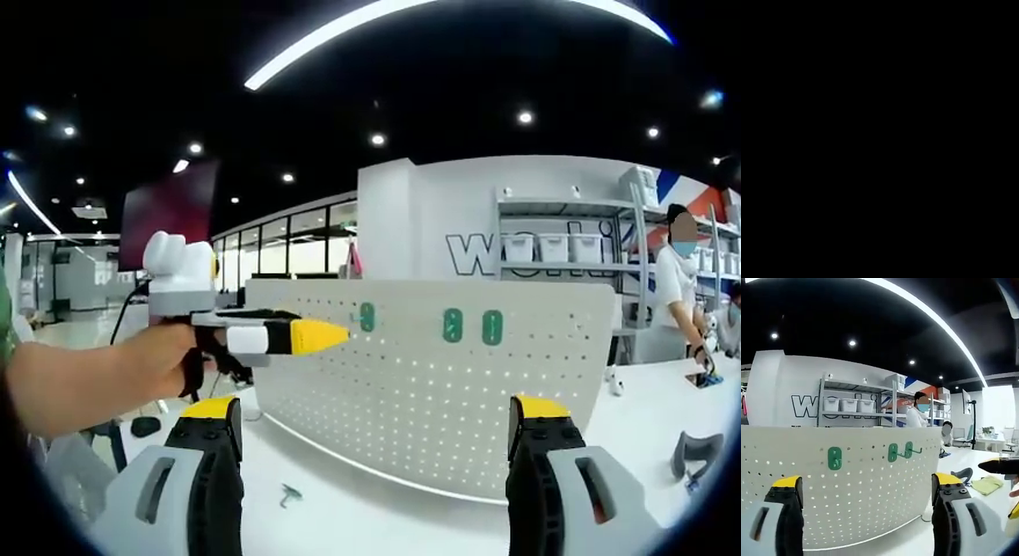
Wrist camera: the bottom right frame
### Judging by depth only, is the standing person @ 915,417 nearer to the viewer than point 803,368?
Yes.

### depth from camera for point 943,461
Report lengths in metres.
1.034

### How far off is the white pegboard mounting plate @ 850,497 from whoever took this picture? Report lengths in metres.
0.214

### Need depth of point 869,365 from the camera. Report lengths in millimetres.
3030

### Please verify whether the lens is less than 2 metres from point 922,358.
No.

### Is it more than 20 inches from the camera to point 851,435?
No.

